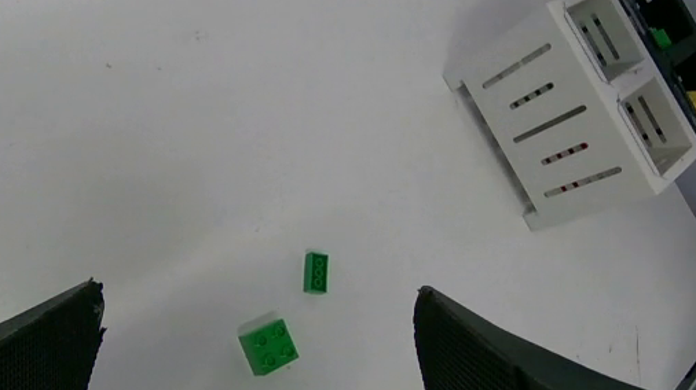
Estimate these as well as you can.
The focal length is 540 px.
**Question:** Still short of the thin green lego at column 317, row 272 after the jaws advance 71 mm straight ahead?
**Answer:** Yes

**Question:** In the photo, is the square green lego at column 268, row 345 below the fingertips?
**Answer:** Yes

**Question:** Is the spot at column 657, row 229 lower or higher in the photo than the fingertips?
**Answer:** Higher

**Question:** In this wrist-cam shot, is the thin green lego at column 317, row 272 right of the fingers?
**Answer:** Yes

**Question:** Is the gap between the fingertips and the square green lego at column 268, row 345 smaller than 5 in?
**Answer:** No

